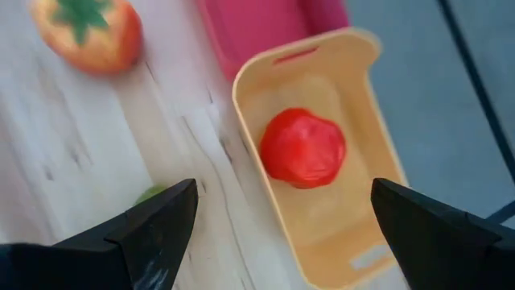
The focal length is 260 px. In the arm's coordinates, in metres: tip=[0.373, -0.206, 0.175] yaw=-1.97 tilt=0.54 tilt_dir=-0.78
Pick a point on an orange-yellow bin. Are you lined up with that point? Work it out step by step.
Orange-yellow bin: pixel (353, 234)
Going straight down, the gripper lands at: (236, 186)
Error right in the picture ≈ 0.128 m
Error up in the picture ≈ -0.051 m
Picture right, in the arm's axes = (cos(yaw), sin(yaw)) = (cos(-1.97), sin(-1.97)) = (-0.389, -0.921)
Picture up, in the arm's axes = (-sin(yaw), cos(yaw)) = (0.921, -0.389)
Move = error right * picture right + error up * picture up = 0.128 * (-0.389, -0.921) + (-0.051) * (0.921, -0.389) = (-0.097, -0.098) m
Goal = tip + move = (0.373, -0.206) + (-0.097, -0.098) = (0.276, -0.304) m
Distance to move = sqrt((-0.097)^2 + (-0.098)^2) = 0.138 m
Lined up (within 0.02 m)? 0.138 >= 0.02, so no
